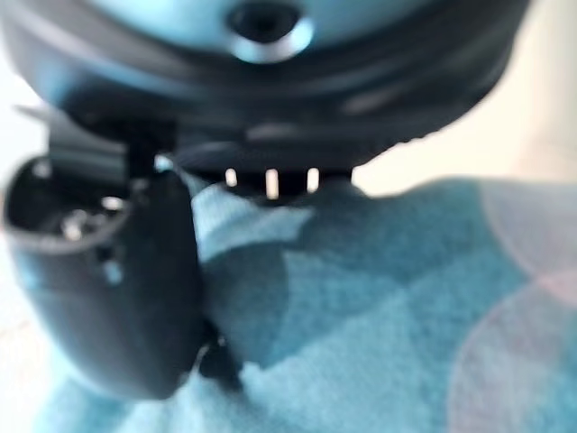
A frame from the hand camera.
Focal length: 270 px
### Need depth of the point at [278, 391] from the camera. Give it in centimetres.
~6.9 centimetres

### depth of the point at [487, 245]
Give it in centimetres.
~7.3 centimetres

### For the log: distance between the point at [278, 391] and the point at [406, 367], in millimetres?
~32 millimetres

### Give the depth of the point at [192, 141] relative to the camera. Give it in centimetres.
~6.6 centimetres

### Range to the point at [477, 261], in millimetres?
~71 millimetres

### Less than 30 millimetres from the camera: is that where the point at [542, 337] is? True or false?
False

